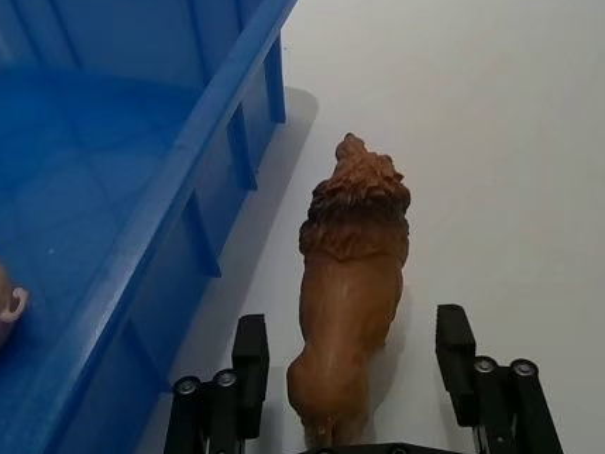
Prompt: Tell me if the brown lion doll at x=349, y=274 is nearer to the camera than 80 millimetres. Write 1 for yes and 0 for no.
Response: 0

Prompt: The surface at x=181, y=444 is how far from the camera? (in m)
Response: 0.138 metres

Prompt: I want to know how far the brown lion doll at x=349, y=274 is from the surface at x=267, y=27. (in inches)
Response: 4.3 inches

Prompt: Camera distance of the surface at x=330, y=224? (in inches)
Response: 6.6 inches

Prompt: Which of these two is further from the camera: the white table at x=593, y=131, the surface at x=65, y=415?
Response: the white table at x=593, y=131

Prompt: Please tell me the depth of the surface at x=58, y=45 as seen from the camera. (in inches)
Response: 11.9 inches

